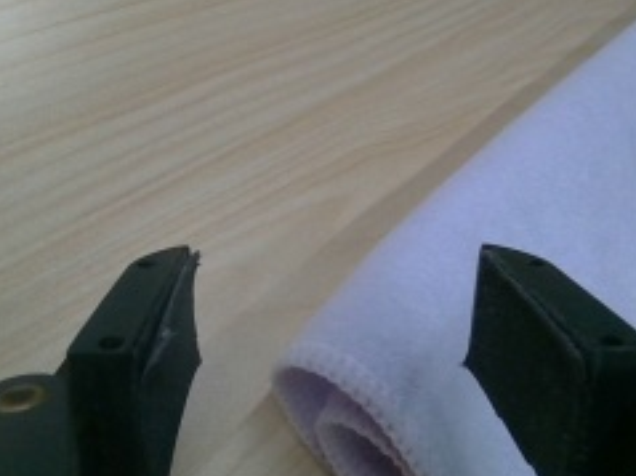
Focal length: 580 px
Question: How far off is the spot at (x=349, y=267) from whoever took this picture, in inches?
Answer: 6.3in

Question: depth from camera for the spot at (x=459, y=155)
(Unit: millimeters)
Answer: 201mm

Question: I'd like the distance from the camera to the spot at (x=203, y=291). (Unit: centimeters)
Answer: 14.2cm

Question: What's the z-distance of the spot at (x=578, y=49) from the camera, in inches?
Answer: 10.5in

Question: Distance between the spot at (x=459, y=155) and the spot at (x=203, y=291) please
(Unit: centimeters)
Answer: 10.5cm

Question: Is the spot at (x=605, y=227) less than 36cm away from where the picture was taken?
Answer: Yes

